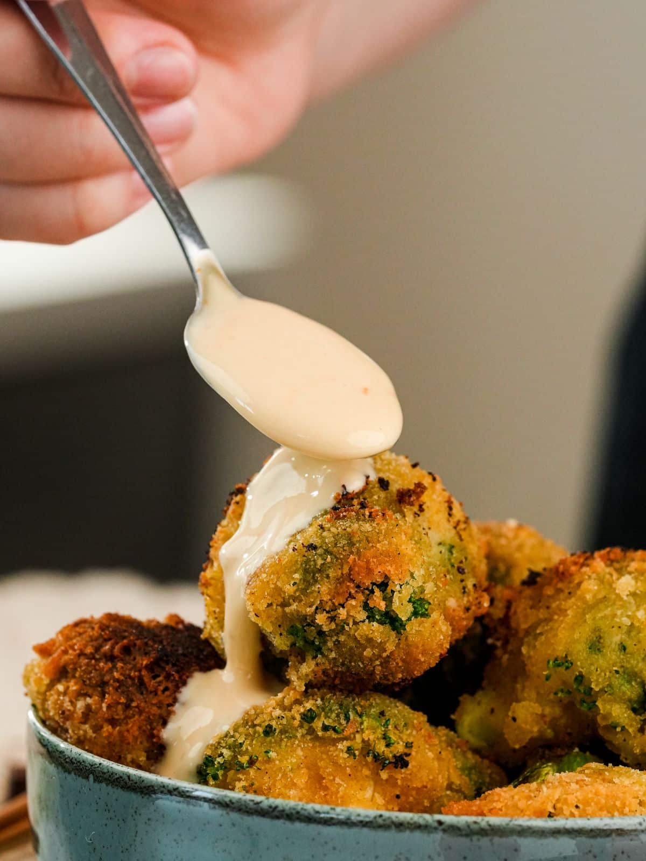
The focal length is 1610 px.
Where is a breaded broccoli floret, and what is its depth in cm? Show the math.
Pixel: (346, 755)
Opposite edges: (212, 742), (504, 776)
Size in the image = √((504 − 212)² + (776 − 742)²) = 294 px
Real size ≈ 5.5 cm
Distance from the camera = focal length × real size / size in the image = 1610 × 5.5 / 294 = 30.1 cm
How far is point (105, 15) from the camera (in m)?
0.424
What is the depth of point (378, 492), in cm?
32.0
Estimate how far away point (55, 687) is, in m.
0.320
